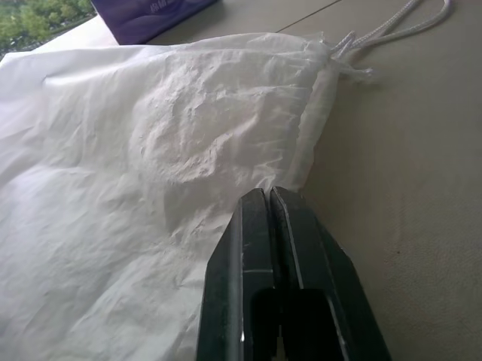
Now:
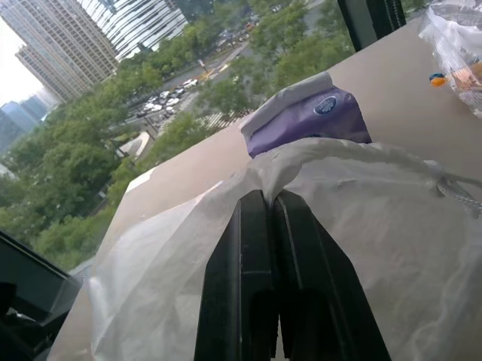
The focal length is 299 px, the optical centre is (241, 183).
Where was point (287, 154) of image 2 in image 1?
moved
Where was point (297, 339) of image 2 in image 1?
on the gripper
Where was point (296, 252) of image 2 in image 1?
on the gripper
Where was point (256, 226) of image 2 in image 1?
on the gripper
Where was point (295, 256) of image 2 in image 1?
on the gripper
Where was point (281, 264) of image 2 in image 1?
on the gripper
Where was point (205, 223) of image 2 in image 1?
moved
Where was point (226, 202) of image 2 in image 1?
moved
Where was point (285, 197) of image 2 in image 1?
on the gripper
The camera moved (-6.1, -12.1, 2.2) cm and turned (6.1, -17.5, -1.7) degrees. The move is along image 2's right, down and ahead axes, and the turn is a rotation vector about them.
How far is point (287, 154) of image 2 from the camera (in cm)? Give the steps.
In image 1: it moved, so can't triangulate
Estimated depth ≈ 10.4 cm
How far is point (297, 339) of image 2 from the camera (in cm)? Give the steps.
In image 1: it moves with the camera, so can't triangulate
Estimated depth ≈ 6.3 cm
